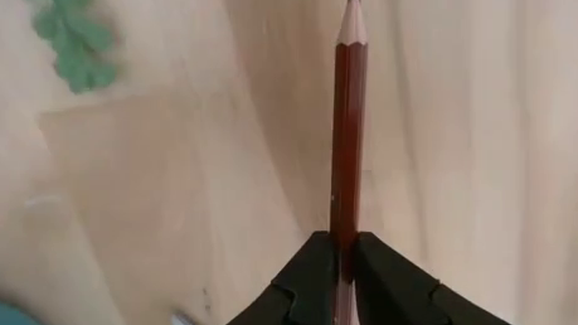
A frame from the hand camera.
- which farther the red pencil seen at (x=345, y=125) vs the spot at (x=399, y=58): spot at (x=399, y=58)
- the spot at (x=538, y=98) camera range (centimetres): 13.4
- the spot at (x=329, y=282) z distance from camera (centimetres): 7.6
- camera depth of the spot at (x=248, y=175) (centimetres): 14.0
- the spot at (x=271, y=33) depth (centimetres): 12.5
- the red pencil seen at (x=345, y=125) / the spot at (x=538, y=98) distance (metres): 0.087
